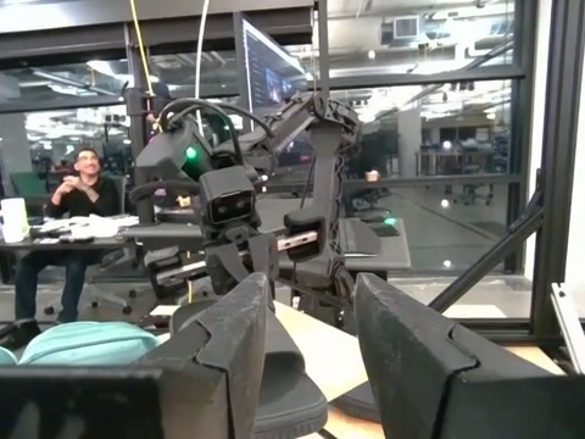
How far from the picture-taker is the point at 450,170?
3435 mm

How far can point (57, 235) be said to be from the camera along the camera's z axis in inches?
81.23

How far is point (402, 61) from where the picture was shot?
11.056 feet

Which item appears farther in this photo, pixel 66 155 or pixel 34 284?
pixel 66 155

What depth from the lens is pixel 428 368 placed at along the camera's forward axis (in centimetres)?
6.6

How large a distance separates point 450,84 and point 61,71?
3357 millimetres

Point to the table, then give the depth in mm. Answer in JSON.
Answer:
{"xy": [67, 240], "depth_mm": 1927}

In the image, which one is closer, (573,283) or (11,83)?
(573,283)

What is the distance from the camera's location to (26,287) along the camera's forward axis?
2.52m

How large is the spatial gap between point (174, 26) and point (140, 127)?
2.35 meters

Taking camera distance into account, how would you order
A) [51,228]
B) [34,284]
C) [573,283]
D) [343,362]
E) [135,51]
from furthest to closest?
1. [135,51]
2. [34,284]
3. [51,228]
4. [573,283]
5. [343,362]

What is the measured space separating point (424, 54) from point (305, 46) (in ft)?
3.34

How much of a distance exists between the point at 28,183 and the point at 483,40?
4.15 m

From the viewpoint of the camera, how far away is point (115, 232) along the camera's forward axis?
204.5 centimetres

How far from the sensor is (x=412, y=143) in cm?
342.5

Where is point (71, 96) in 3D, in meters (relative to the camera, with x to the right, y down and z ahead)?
(-1.965, -1.087, 3.417)

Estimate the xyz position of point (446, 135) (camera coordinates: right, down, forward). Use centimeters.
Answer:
(130.8, -70.8, 340.1)

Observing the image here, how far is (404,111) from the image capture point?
3.40 m
